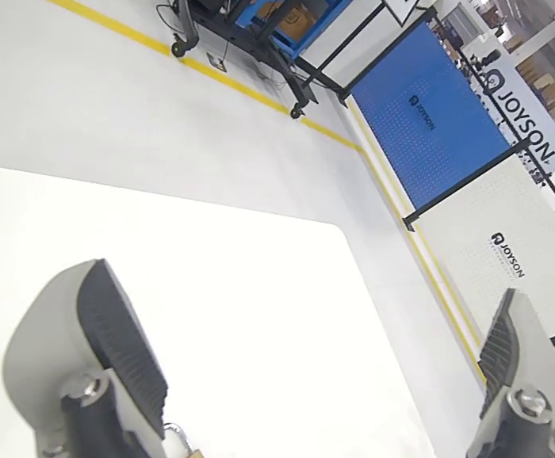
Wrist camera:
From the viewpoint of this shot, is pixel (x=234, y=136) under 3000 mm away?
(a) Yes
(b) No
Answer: a
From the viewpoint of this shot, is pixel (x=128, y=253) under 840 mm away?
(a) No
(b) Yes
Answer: b
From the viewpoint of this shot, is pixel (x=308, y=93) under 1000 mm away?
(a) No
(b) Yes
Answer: a
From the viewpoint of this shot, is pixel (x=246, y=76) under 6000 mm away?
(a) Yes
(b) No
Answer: a
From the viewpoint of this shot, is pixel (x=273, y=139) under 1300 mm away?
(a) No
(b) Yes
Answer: a
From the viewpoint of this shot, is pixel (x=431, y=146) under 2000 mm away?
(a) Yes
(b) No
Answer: b
